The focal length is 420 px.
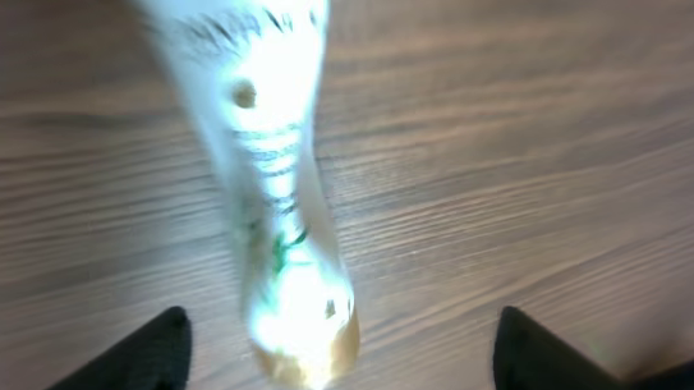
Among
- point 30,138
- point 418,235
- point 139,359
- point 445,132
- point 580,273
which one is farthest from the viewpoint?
point 580,273

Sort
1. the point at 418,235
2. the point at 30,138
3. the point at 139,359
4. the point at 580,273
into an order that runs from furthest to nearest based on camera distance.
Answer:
the point at 580,273, the point at 418,235, the point at 30,138, the point at 139,359

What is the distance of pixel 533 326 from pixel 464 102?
0.410 feet

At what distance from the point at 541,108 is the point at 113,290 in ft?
0.72

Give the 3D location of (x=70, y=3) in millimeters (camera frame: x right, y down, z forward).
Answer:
(-87, -60, 125)

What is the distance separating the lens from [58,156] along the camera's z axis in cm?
14.8

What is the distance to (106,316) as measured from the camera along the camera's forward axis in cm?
19.3

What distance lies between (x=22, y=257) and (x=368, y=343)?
0.615 feet

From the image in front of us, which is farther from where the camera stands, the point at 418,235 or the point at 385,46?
the point at 418,235

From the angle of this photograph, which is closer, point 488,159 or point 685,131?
point 488,159

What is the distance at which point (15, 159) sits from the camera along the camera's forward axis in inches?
5.68

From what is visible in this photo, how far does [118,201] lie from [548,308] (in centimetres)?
28.4

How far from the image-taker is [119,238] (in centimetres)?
17.3

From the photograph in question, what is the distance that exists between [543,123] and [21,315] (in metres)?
0.26

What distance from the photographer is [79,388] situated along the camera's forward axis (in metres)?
0.06

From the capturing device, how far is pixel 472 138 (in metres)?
0.20

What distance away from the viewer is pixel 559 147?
0.22 metres

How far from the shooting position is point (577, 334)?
334mm

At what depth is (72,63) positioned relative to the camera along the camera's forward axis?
13.4 cm

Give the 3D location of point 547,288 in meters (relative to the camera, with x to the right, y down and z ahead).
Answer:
(0.136, 0.063, 0.287)

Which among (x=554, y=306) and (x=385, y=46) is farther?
(x=554, y=306)

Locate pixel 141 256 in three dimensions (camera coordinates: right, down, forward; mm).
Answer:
(-91, 27, 181)

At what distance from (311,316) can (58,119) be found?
11.5 cm
